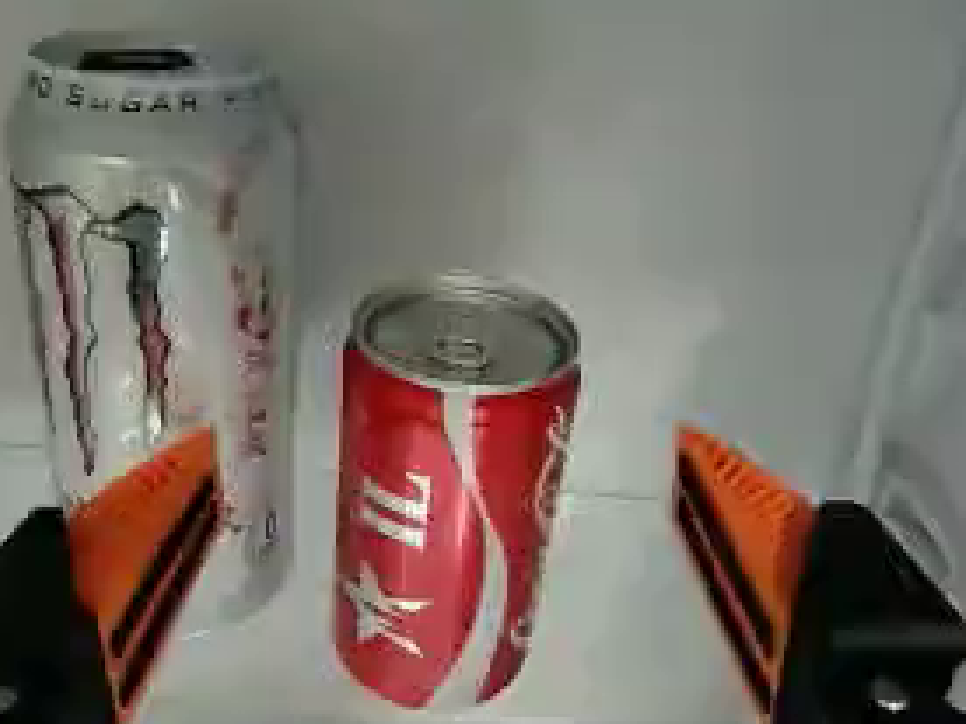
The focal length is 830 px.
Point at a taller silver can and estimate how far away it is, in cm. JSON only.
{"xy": [152, 145], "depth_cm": 17.1}
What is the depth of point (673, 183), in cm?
27.8
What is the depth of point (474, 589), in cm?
19.7
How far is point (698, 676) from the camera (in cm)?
37.0
